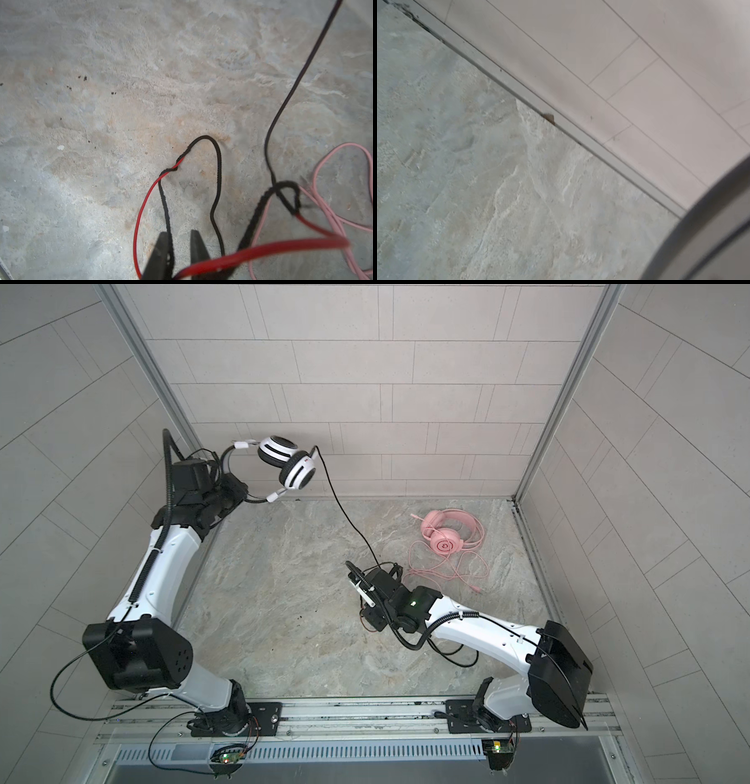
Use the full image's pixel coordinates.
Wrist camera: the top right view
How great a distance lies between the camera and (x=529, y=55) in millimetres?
473

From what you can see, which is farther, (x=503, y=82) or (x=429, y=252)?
(x=503, y=82)

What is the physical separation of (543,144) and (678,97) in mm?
213

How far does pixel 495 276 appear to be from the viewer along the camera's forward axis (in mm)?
389

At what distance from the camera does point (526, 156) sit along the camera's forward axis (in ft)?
1.50

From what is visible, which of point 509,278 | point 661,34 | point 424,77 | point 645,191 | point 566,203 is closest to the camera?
point 661,34

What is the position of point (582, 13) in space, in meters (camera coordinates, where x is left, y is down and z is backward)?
(-0.025, -0.149, -0.380)

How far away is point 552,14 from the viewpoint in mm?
400

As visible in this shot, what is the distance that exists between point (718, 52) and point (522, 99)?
0.29 meters

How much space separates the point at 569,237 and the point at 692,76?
272 millimetres

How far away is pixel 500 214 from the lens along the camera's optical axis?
1.361 ft

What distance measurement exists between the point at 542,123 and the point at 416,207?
0.19 meters

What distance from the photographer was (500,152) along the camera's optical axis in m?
0.44

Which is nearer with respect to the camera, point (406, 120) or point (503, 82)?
point (406, 120)

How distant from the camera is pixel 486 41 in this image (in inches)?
19.13

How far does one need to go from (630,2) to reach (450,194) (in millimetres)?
300

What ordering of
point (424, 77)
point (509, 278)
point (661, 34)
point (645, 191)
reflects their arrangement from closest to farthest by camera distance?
point (661, 34)
point (509, 278)
point (424, 77)
point (645, 191)

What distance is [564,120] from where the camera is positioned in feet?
1.71

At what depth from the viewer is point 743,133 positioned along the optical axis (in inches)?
16.09

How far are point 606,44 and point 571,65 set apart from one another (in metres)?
0.07

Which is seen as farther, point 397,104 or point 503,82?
point 503,82

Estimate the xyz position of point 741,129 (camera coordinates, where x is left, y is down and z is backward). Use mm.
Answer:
(-262, -13, -405)

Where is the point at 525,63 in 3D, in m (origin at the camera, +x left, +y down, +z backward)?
(0.056, -0.111, -0.490)
